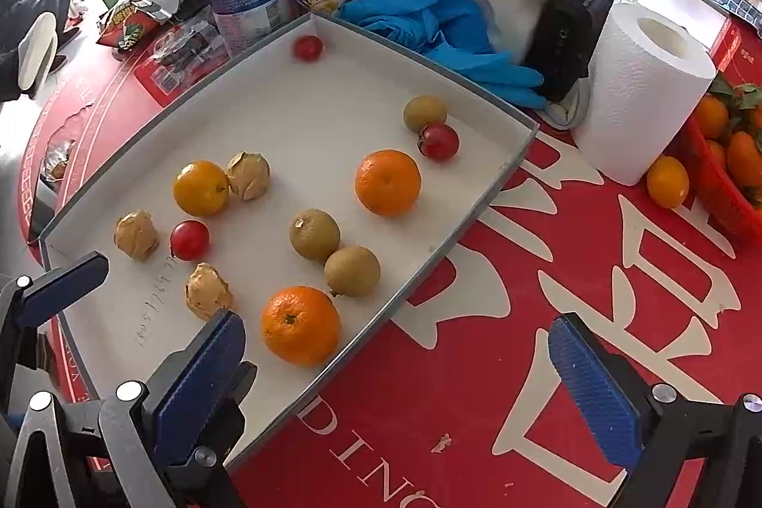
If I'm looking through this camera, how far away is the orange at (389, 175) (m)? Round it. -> 0.19m
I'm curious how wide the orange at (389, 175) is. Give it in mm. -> 34mm
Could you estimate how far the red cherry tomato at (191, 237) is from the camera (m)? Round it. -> 0.18m
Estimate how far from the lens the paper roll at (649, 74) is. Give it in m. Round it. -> 0.16m
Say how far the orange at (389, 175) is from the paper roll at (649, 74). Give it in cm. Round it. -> 16cm
